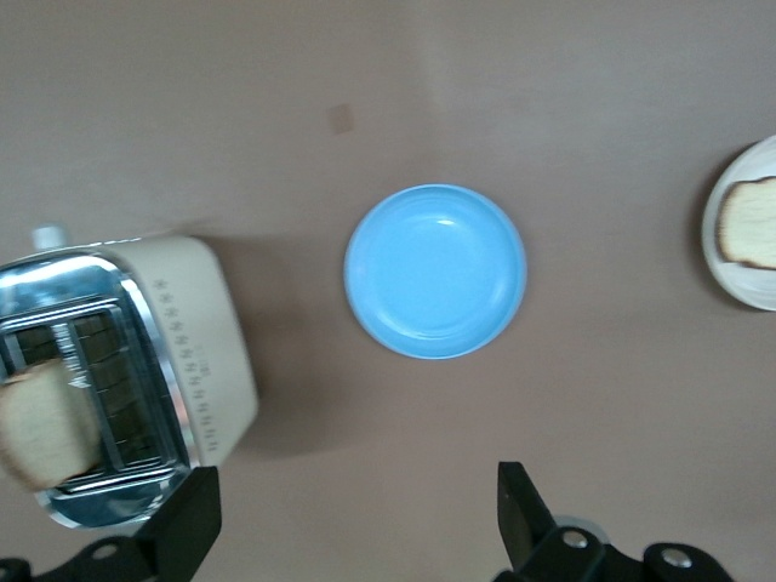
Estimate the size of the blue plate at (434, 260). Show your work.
Real size: about 20.3 cm
Opposite edges: (344, 271), (525, 271)
Apparent size = 525 - 344 = 181 px
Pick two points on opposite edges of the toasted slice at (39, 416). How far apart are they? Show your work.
Real size: about 9.8 cm
Opposite edges: (22, 371), (64, 481)
Apparent size = sqrt((64 - 22)^2 + (481 - 371)^2) = 118 px
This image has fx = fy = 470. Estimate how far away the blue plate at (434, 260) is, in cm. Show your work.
Depth = focal length * real size / apparent size = 470 * 20.3 / 181 = 52.7 cm
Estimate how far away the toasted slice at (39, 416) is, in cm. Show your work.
Depth = focal length * real size / apparent size = 470 * 9.8 / 118 = 39.0 cm
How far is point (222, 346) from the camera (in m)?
0.496
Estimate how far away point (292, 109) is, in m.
0.519
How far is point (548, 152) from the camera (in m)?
0.521
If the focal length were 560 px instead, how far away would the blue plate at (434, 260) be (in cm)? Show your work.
Depth = focal length * real size / apparent size = 560 * 20.3 / 181 = 62.8 cm
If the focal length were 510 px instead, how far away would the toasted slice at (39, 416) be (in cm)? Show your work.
Depth = focal length * real size / apparent size = 510 * 9.8 / 118 = 42.4 cm
